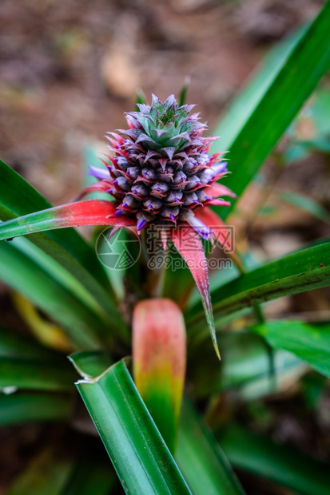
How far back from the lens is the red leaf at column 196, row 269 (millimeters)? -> 311
